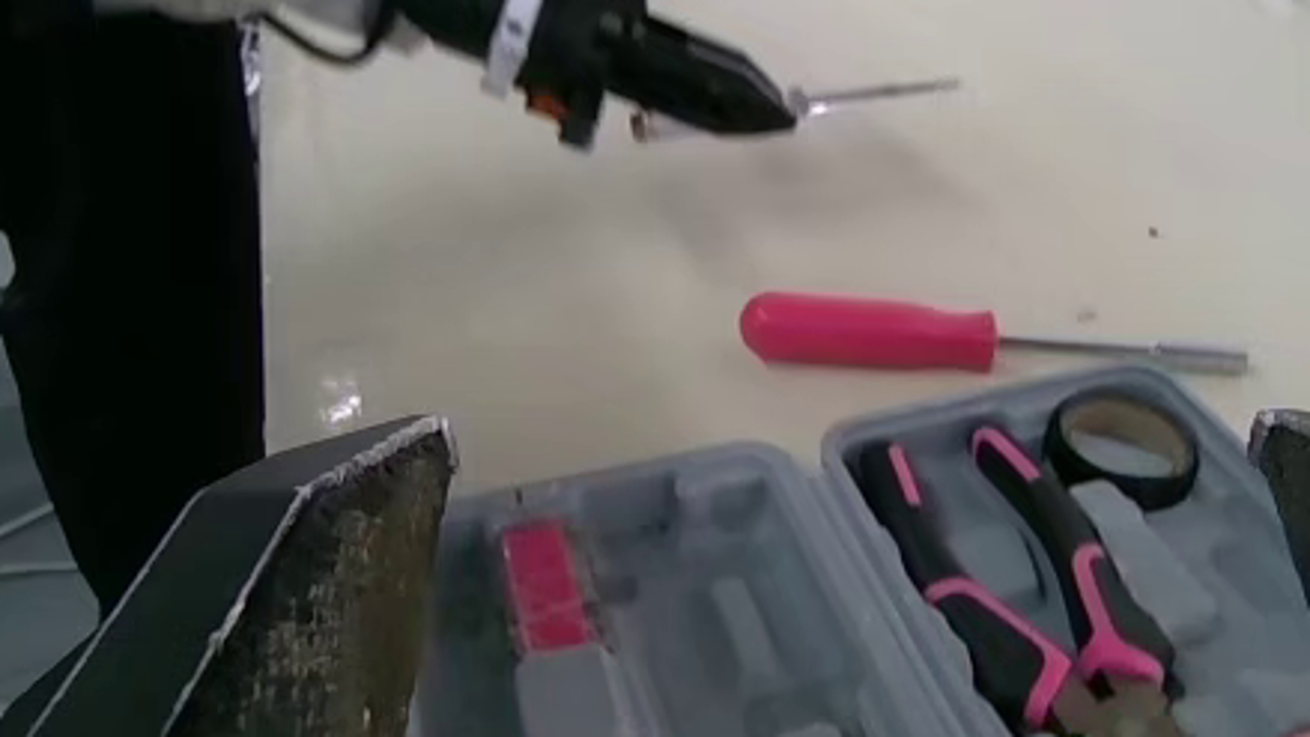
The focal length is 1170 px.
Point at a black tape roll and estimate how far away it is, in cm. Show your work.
Position in the image: (1117, 413)
Edge pixels: (1053, 422), (1197, 470)
Apparent size = √((1197 − 1053)² + (470 − 422)²) = 152 px
Physical size ≈ 4.1 cm
Distance = focal length × physical size / apparent size = 1170 × 4.1 / 152 = 31.6 cm
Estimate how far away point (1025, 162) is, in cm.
51.2
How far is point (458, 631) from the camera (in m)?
0.295
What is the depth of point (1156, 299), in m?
0.426
